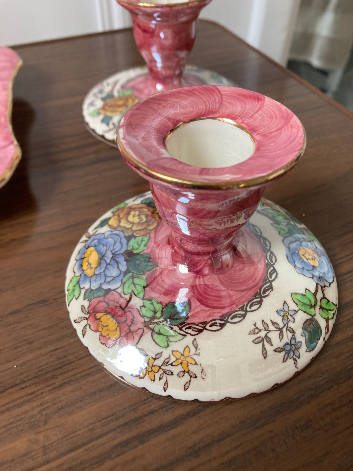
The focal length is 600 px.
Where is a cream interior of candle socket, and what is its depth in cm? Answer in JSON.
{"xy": [210, 143], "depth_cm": 16.4}
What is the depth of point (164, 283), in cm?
16.9
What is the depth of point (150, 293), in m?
0.167
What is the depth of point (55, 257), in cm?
19.0
